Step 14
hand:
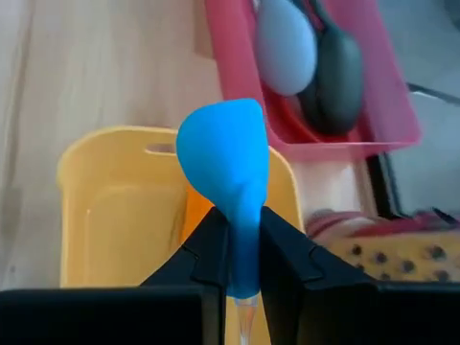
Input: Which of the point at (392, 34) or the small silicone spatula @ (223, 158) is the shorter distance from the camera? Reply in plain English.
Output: The small silicone spatula @ (223, 158) is nearer the lens.
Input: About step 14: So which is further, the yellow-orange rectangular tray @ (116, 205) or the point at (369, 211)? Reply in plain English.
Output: The farther one is the point at (369, 211).
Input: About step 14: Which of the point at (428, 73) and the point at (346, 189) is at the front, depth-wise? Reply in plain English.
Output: It looks like the point at (346, 189) is nearer.
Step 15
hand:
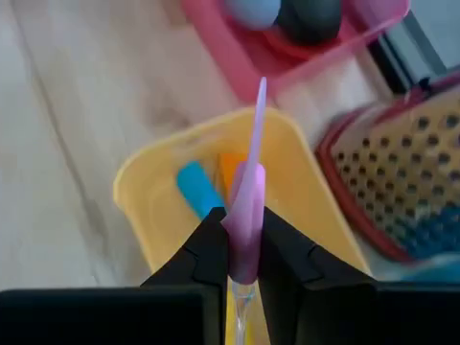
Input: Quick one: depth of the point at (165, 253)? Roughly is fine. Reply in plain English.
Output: Depth: 276 mm.
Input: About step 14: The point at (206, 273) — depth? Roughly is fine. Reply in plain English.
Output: That's 62 mm.
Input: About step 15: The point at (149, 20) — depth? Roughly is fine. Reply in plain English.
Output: Looks like 328 mm.
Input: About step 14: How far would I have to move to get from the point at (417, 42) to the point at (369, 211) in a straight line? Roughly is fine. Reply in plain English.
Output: Just about 2379 mm.
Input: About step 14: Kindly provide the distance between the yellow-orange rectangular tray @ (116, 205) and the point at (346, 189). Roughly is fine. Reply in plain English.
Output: Approximately 238 mm.
